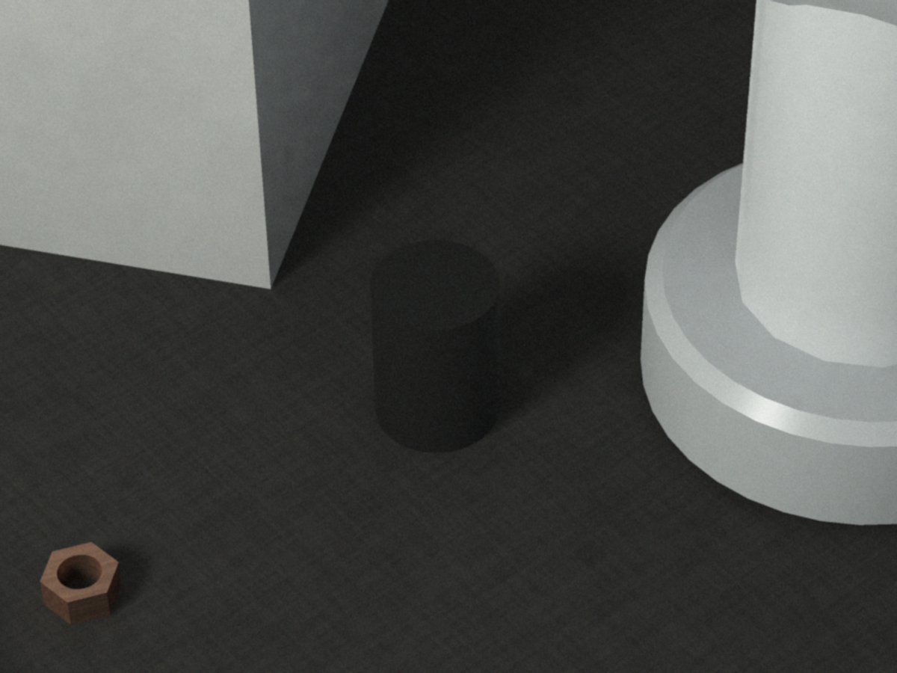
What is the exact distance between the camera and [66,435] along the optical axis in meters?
0.711

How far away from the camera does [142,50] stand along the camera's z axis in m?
0.699

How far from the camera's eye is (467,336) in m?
0.680

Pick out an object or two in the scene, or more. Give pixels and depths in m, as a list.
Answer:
- nut (77,568): 0.676 m

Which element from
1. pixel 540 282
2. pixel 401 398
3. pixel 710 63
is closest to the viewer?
pixel 401 398

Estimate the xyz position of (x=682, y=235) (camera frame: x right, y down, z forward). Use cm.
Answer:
(5.7, -2.4, 70.8)

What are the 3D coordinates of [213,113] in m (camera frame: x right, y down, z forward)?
(-0.057, -0.054, 0.708)

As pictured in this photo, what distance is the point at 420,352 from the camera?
26.84 inches

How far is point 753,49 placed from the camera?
65.2 cm

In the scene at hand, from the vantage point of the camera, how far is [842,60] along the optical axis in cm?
61.6

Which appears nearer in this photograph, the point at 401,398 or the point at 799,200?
the point at 799,200

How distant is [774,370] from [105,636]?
0.166 metres

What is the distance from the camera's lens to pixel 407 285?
68.7 cm

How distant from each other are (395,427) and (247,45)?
9.9 centimetres

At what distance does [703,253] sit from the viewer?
70.4 cm

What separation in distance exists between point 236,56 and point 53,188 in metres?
0.075

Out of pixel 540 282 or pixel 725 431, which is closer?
pixel 725 431

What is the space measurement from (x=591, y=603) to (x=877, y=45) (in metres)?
0.149
